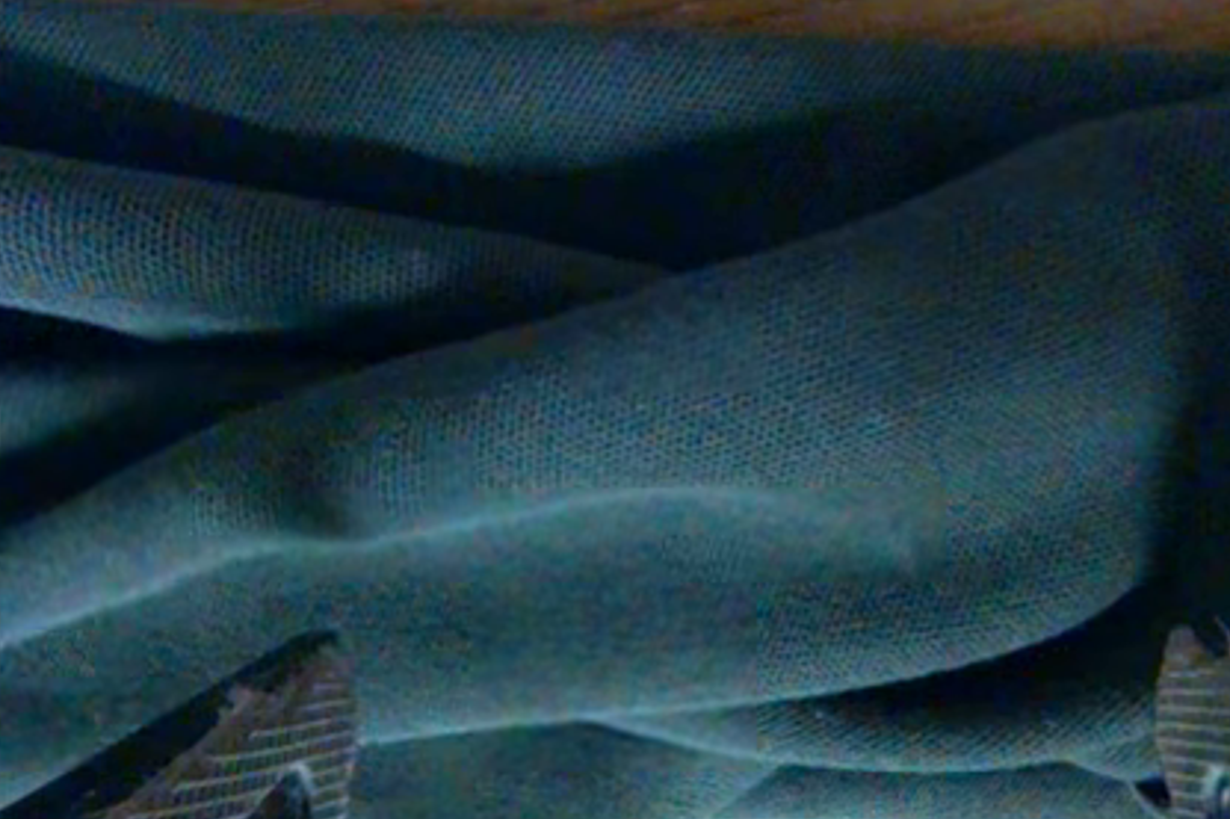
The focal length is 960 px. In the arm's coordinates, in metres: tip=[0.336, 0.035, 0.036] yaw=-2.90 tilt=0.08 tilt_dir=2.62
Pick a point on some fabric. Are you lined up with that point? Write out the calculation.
Fabric: pixel (734, 382)
Going straight down, the gripper lands at: (735, 538)
Gap right in the image ~ 0.000 m
Gap up in the image ~ 0.025 m
Image right, in the arm's axes = (cos(yaw), sin(yaw)) = (cos(-2.90), sin(-2.90)) = (-0.971, -0.239)
Image up, in the arm's axes = (-sin(yaw), cos(yaw)) = (0.239, -0.971)
Move = gap right * image right + gap up * image up = 0.000 * (-0.971, -0.239) + 0.025 * (0.239, -0.971) = (0.006, -0.024) m
Goal = tip + move = (0.336, 0.035) + (0.006, -0.024) = (0.342, 0.011) m
Length of the move = sqrt(0.006**2 + (-0.024)**2) = 0.025 m
Lined up (within 0.02 m)? 0.025 >= 0.02, so no
